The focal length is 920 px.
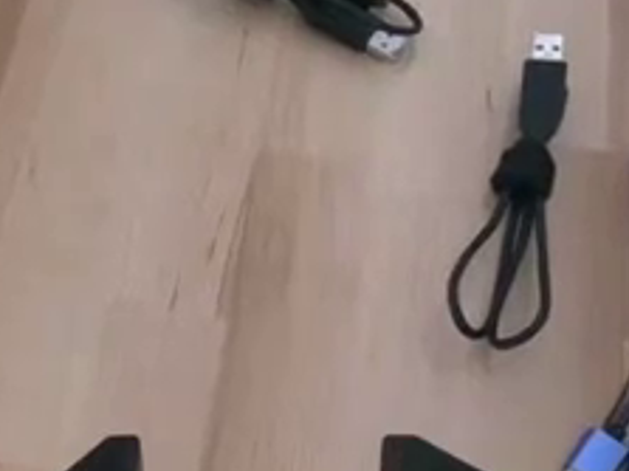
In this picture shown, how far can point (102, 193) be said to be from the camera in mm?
353

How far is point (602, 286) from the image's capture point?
346 mm

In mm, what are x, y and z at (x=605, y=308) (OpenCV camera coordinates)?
(102, 27, 342)

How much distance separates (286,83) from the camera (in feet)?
1.261

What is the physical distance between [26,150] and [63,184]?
0.023 m

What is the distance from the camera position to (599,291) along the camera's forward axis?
345 millimetres

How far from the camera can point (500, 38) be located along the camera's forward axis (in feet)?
1.319

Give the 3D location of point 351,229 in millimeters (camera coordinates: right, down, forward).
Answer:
(12, -1, 352)

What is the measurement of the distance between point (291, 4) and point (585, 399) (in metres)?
0.203

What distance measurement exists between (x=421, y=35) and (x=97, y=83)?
0.137 m

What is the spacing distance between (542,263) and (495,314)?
0.028 m

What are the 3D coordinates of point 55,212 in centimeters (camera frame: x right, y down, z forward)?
(-10.1, -0.9, 34.7)

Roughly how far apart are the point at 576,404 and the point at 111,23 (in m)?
0.243

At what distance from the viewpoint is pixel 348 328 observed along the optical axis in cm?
33.1

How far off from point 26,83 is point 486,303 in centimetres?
20.6

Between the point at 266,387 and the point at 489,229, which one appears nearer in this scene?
the point at 266,387

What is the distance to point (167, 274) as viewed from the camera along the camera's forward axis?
337mm

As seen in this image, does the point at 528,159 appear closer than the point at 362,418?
No

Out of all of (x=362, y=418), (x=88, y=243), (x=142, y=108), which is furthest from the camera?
(x=142, y=108)

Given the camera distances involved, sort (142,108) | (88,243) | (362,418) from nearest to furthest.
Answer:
(362,418) < (88,243) < (142,108)

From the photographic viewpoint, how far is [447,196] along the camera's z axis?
36.2 centimetres

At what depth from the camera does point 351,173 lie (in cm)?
36.4
